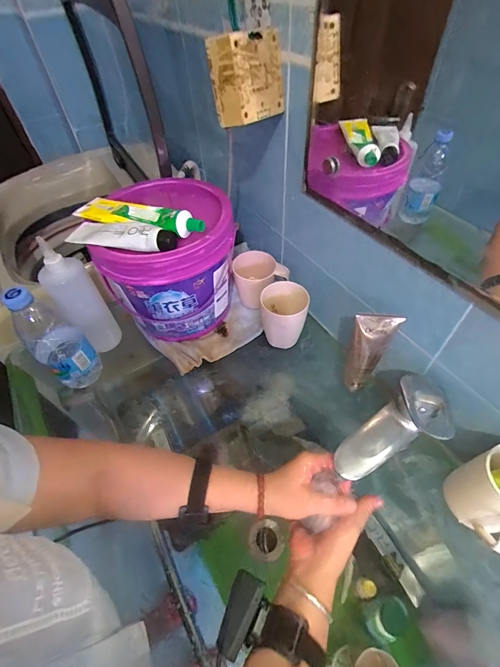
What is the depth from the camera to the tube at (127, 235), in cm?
44.9
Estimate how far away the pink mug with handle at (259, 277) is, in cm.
60.1
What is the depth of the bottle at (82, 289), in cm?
51.3
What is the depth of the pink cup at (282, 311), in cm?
54.8
